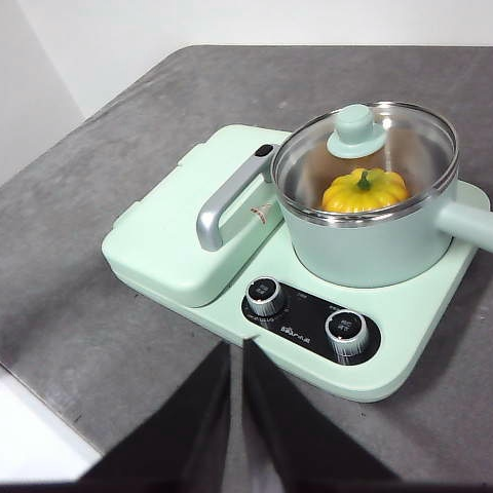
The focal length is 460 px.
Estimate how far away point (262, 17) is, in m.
0.95
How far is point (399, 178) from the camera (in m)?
0.43
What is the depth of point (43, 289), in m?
0.64
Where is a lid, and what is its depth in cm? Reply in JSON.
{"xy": [405, 139], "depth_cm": 42.5}
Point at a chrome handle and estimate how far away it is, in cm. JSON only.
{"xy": [211, 240], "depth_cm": 45.3}
